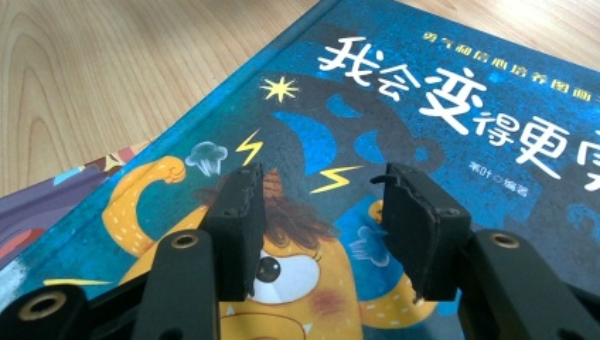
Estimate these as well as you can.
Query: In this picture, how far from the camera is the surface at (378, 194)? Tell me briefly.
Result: 11.4 cm or so.
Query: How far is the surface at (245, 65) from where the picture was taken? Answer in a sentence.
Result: The camera is 15.4 cm from the surface at (245, 65).
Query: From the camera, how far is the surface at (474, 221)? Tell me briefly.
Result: Roughly 10.9 cm.
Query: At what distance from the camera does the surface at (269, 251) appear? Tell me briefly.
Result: Maybe 10.4 cm.
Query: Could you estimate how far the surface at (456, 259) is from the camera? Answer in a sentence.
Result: The camera is 6.8 cm from the surface at (456, 259).
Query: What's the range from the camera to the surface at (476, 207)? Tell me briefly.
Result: Roughly 11.1 cm.
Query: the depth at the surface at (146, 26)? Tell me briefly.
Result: Looks like 21.9 cm.
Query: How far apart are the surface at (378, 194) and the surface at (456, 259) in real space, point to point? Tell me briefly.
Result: Straight line: 4.8 cm.
